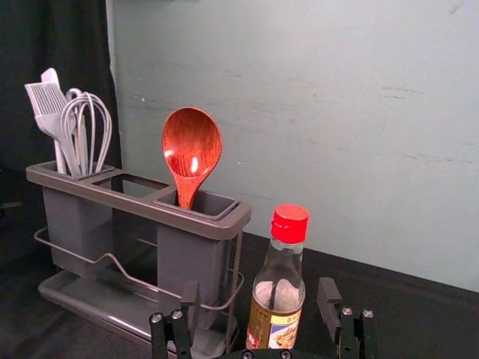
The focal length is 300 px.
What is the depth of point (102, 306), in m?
0.334
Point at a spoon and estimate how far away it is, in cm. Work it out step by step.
Pixel: (191, 136)
Edge pixels: (192, 108), (192, 206)
Apparent span = 206 - 108 = 98 px
Physical span ≈ 9.2 cm
Depth = focal length · physical span / apparent span = 300 · 9.2 / 98 = 28.2 cm
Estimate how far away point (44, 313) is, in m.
0.328
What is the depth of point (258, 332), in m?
0.253
